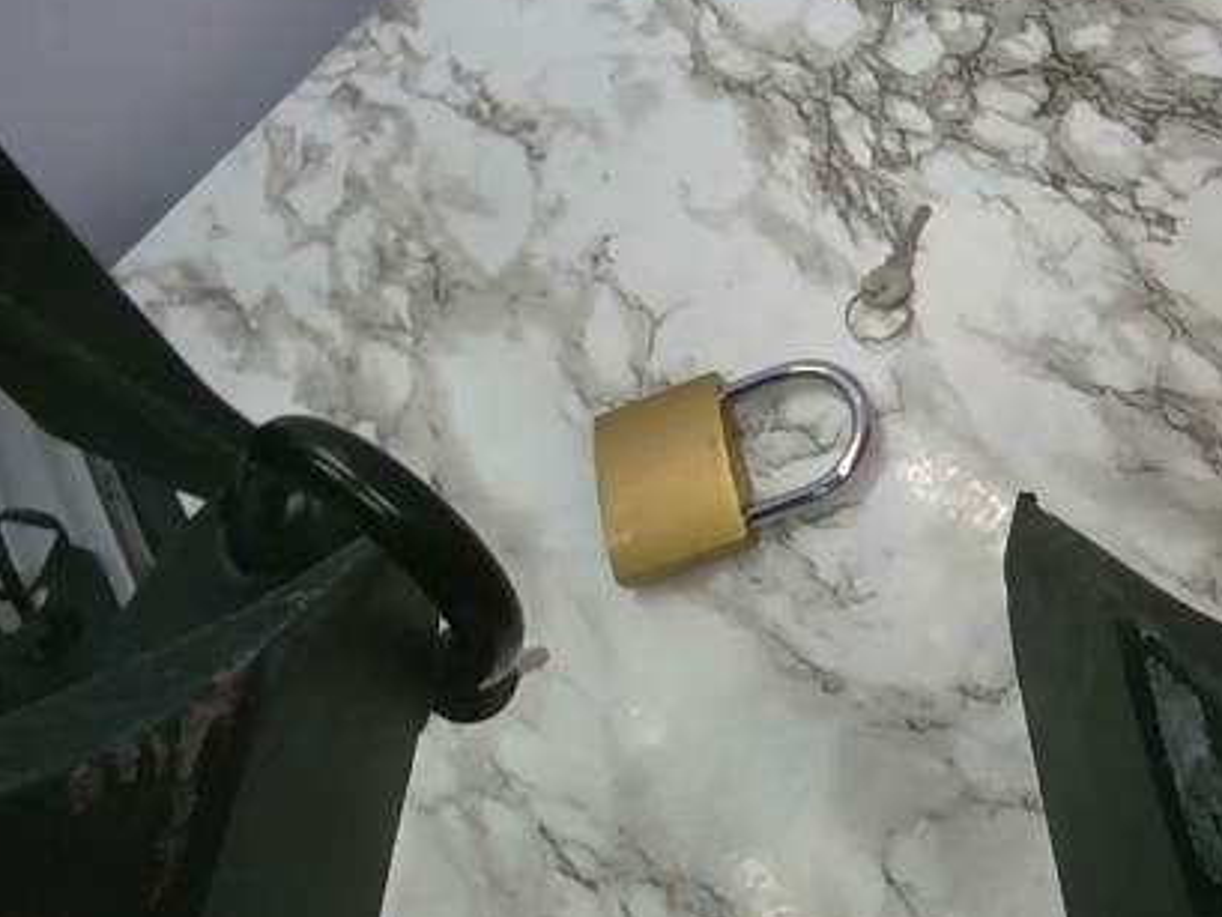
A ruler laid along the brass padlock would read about 3.9 inches.
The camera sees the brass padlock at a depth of 15.9 inches.
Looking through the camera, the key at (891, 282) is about 16.5 inches away.
